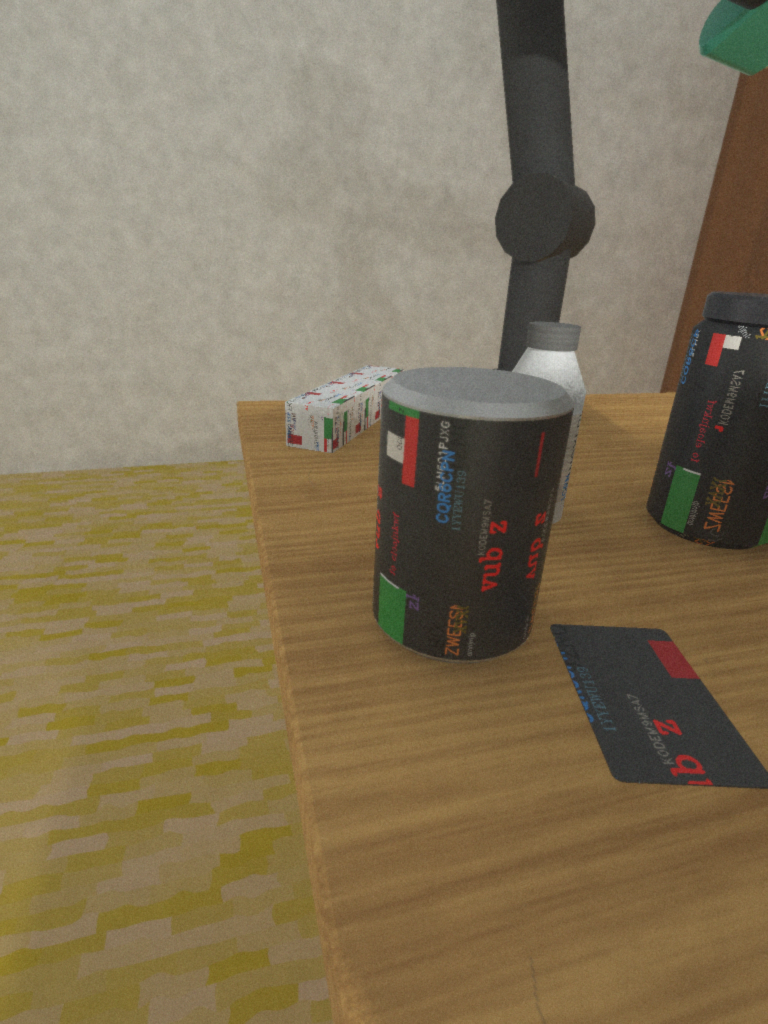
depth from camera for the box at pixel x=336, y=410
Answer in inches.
18.2
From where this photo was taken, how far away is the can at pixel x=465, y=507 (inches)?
7.9
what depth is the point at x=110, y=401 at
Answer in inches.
102.8
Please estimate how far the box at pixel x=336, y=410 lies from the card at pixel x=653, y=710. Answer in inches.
12.8
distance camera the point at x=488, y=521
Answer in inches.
8.0
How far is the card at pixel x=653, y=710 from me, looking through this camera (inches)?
8.4
